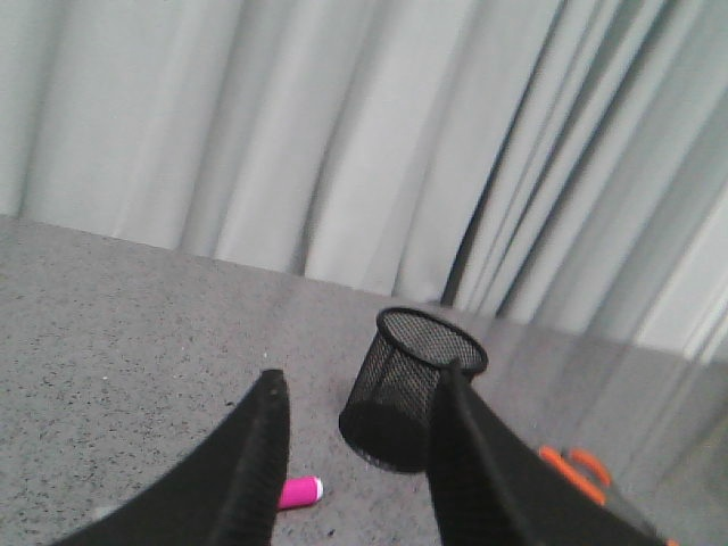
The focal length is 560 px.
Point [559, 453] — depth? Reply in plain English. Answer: Relative to the camera, point [559, 453] sits at a depth of 53.4 centimetres.
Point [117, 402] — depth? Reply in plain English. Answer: Relative to the camera, point [117, 402] sits at a depth of 37.7 centimetres.
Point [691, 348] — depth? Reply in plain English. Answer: Relative to the camera, point [691, 348] sits at a depth of 99.8 centimetres.
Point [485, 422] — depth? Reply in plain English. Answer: Relative to the camera, point [485, 422] sits at a depth of 9.1 centimetres.
